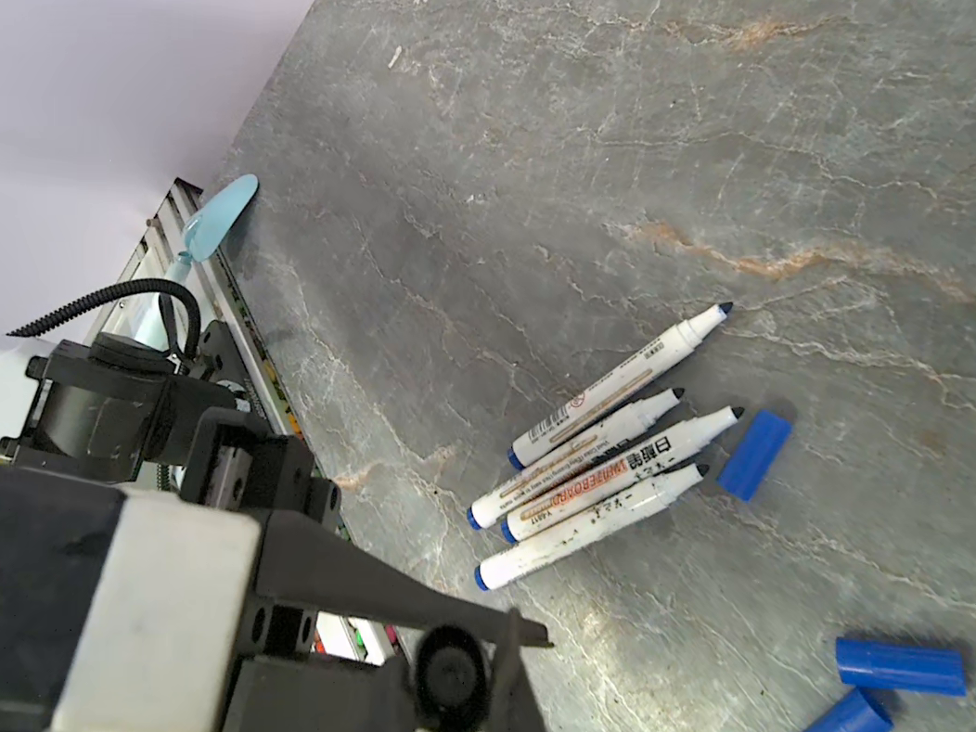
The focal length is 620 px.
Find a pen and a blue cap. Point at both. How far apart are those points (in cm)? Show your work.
Pen: pixel (677, 342), depth: about 27.7 cm
Blue cap: pixel (856, 721), depth: about 20.6 cm
Gap across the image: about 12.1 cm
Depth gap = 27.7 - 20.6 = 7.1 cm
Straight-line distance = sqrt(gap across the image^2 + depth gap^2) = sqrt(12.1^2 + 7.1^2) = 14.0 cm
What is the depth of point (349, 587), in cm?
16.1
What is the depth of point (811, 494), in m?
0.241
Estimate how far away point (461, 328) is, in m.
0.375
